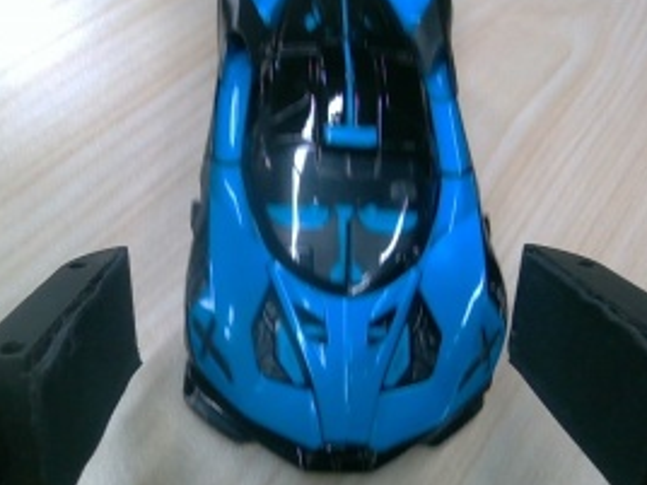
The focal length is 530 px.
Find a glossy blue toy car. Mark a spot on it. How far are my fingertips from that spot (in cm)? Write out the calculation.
Where the fingertips would meet: at (317, 278), depth ≈ 11.4 cm
Glossy blue toy car: at (346, 331), depth ≈ 10.6 cm
Forward = object depth - fingertip depth = 10.6 - 11.4 = -0.8 cm
Right of the fingertips ≈ 0.5 cm
Down from the fingertips ≈ 1.0 cm
Total distance = √(forward² + right² + down²) = √((-0.8)² + 0.5² + 1.0²) = 1.4 cm
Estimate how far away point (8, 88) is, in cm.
15.7
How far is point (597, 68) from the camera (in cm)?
17.6
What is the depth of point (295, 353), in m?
0.105
